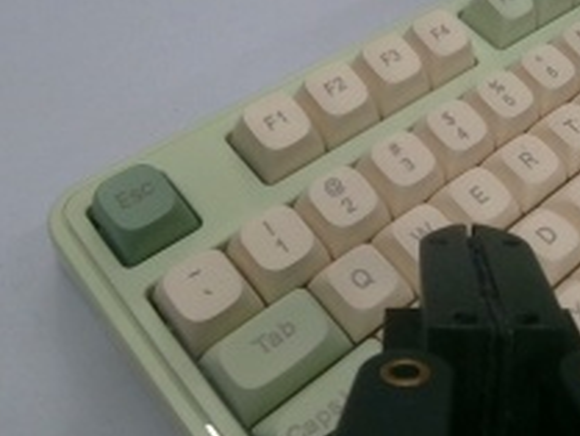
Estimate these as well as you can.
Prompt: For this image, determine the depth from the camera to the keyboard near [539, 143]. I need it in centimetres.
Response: Roughly 15.4 centimetres from the viewpoint.

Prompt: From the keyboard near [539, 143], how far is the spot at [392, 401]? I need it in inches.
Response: They're about 4.5 inches apart.

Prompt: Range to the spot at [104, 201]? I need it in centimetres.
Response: It's about 14.2 centimetres away.

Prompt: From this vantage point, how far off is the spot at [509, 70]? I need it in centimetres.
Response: The depth is 17.0 centimetres.

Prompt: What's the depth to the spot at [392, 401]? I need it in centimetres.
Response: It's 6.4 centimetres away.

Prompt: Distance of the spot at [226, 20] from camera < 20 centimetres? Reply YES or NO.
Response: NO

